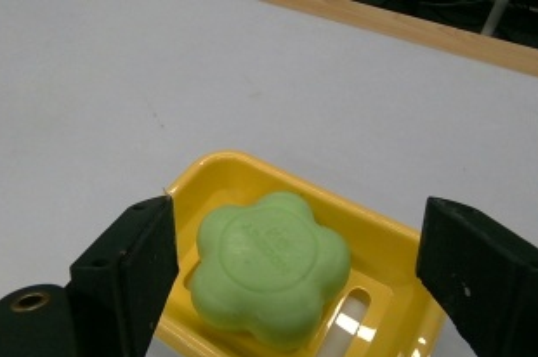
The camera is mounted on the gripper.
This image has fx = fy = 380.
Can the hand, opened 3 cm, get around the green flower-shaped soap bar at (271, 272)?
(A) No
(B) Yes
A
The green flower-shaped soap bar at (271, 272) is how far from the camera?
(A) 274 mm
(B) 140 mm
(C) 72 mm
B
